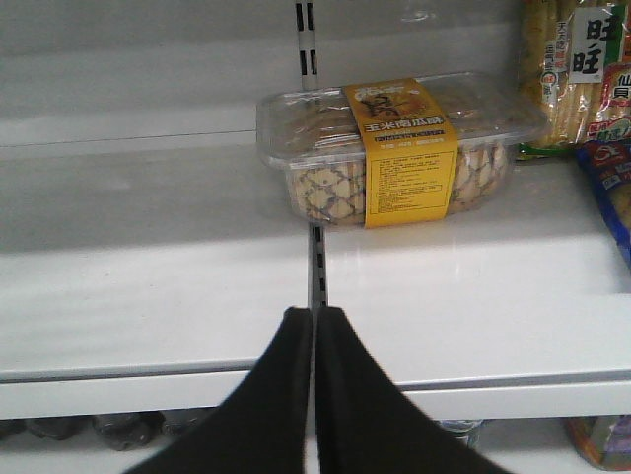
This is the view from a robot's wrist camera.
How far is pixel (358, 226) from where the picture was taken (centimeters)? About 44.0 cm.
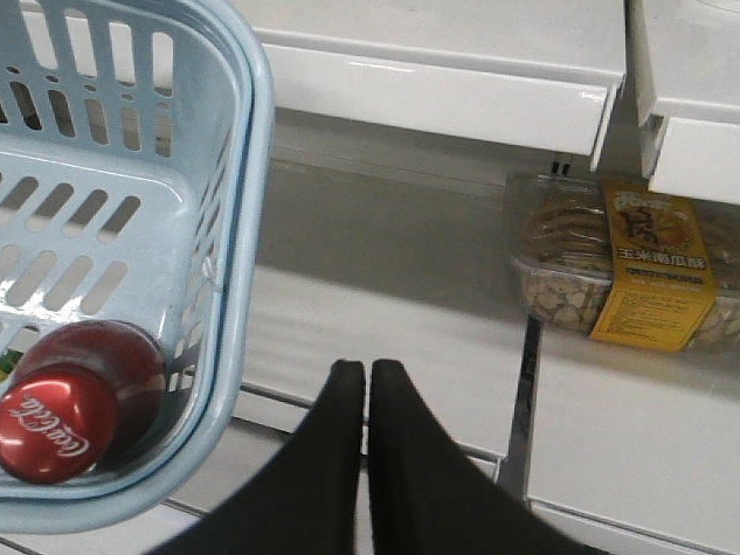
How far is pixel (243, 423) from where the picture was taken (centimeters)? About 53.2 cm.
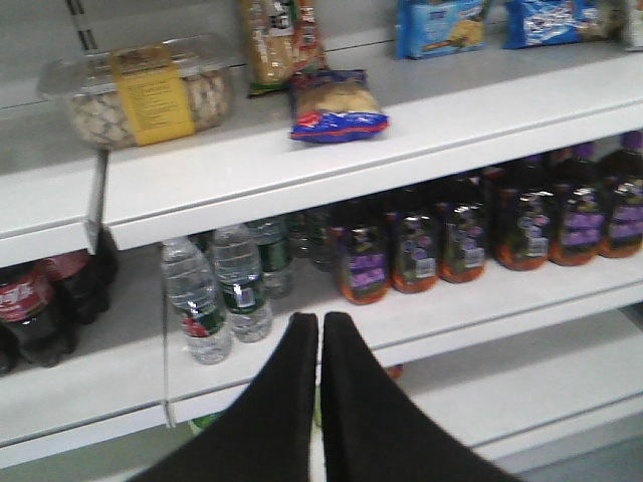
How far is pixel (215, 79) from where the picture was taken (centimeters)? About 61.1 cm.
